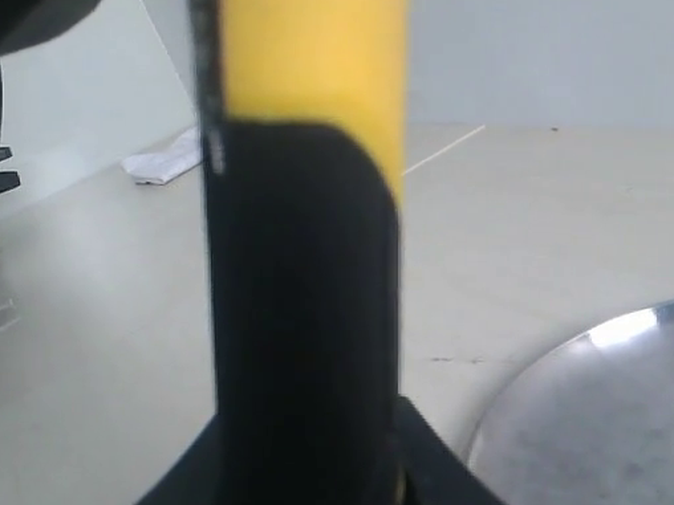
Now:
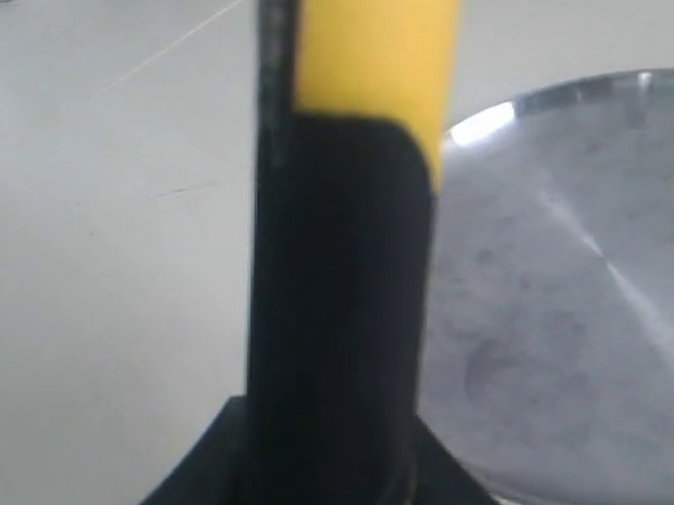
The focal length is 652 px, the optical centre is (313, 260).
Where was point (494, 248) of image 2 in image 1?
[643, 463]
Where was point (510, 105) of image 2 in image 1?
[651, 311]
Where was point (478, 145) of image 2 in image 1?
[618, 349]
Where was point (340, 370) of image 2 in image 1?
moved
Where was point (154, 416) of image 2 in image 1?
out of view
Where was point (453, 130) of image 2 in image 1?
[590, 332]
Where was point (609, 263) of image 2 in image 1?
out of view
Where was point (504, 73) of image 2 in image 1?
[641, 277]
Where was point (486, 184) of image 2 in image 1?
[629, 391]
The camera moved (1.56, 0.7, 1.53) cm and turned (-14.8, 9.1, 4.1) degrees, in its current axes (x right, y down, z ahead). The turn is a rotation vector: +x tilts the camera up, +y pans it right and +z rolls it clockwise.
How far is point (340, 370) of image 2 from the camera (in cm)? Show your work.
In image 1: it moved, so can't triangulate
Depth by eye ~ 6.9 cm
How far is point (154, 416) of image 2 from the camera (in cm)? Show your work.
In image 1: out of view, so can't triangulate
Depth by eye ~ 34.3 cm
